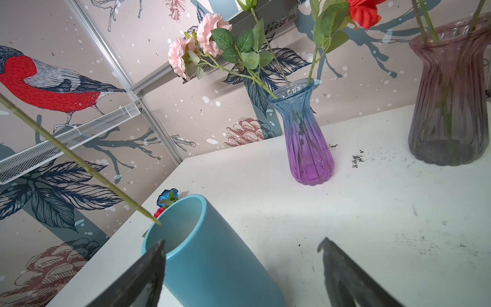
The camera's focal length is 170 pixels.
Suppose the camera were aimed squarely at the light-blue vase at pixel (x=215, y=273). Which way, right or left, should it pan to center the purple vase at pixel (x=311, y=160)?
1) left 2) right
2) right
From the camera's spot, on which side of the light-blue vase at pixel (x=215, y=273) should I tell someone to look for the red rose at pixel (x=364, y=11), left or right?
1) left 2) right
2) right
Leaving out the nearer of the purple vase at pixel (x=311, y=160) and the light-blue vase at pixel (x=215, y=273) to the camera, is the purple vase at pixel (x=311, y=160) the one left?
1) no 2) yes
2) yes
To nudge the purple vase at pixel (x=311, y=160) with the gripper, which way should the gripper head, right or left, from the camera's view?
1) left 2) right
2) right
Would nudging the camera rightward bring the red rose at pixel (x=364, y=11) closer to the middle of the view?
1) no 2) yes
2) yes
